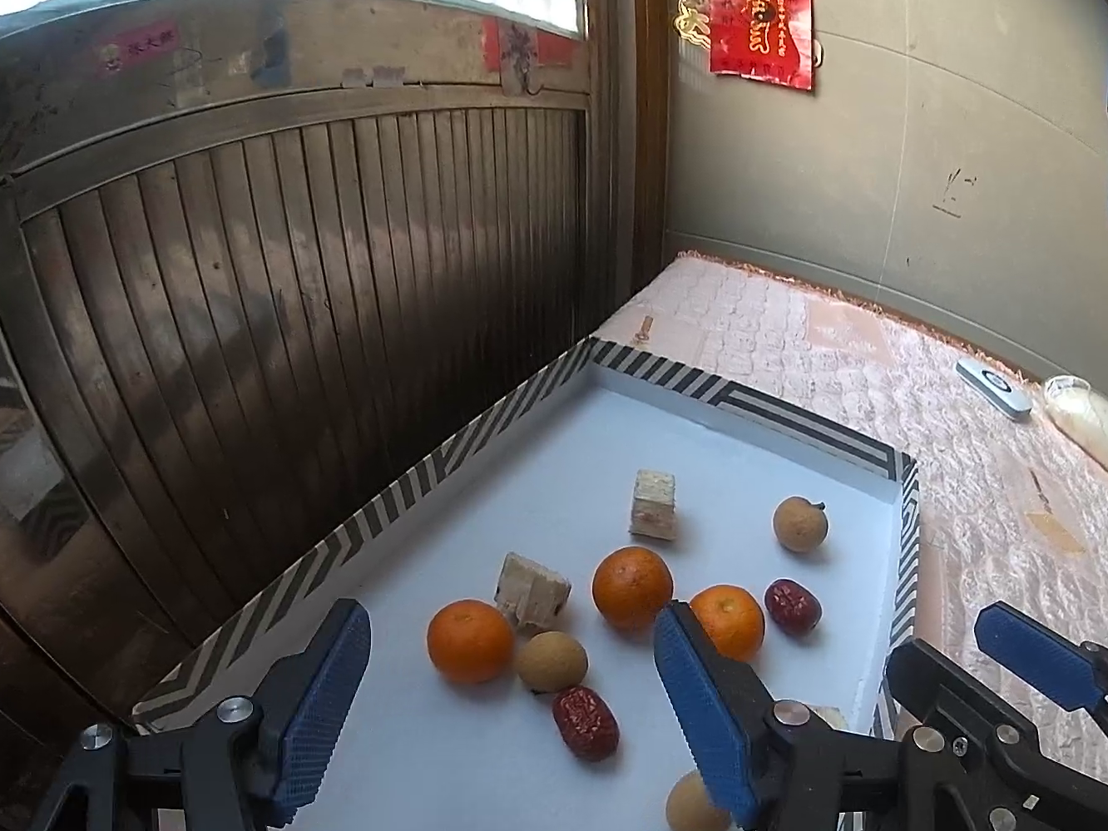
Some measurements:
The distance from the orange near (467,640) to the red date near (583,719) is 49 mm.
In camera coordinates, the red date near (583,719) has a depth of 159 mm.
